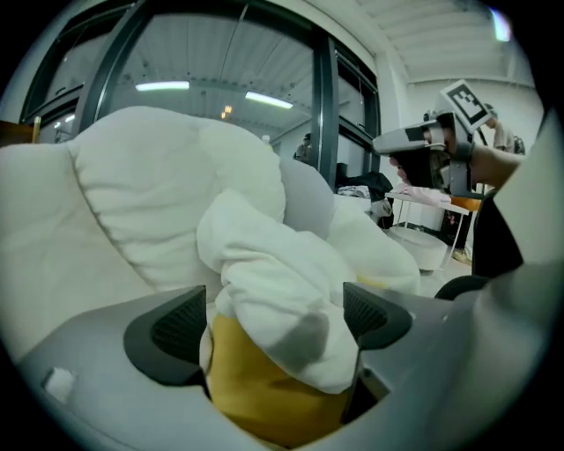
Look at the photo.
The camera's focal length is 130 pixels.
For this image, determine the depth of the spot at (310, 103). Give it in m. 2.876 m.
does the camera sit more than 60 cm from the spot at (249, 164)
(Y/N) N.
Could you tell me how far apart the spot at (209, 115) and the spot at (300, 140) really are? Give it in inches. 127.1 in.
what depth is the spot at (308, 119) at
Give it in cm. 358.0 cm.
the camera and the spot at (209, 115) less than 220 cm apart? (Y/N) N.
